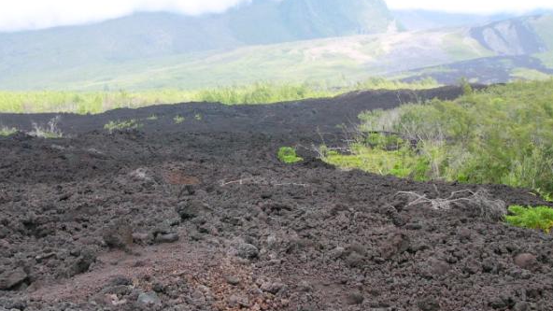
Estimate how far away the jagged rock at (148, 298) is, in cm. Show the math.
Opposite edges: (136, 300), (160, 299)
True size ~ 19.4 cm
Size in pixels = sqrt((160 - 136)**2 + (300 - 299)**2) = 24 px
Focal length ~ 780 px
Distance from the camera = focal length * true size / size in pixels = 780 * 19.4 / 24 = 630.5 cm
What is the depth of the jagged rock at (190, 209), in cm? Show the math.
Opposite edges: (177, 209), (204, 209)
True size ~ 31.9 cm
Size in pixels = 204 - 177 = 27 px
Distance from the camera = focal length * true size / size in pixels = 780 * 31.9 / 27 = 921.6 cm
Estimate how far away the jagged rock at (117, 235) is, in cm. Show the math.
Opposite edges: (102, 235), (132, 235)
True size ~ 30.7 cm
Size in pixels = 132 - 102 = 30 px
Distance from the camera = focal length * true size / size in pixels = 780 * 30.7 / 30 = 798.2 cm
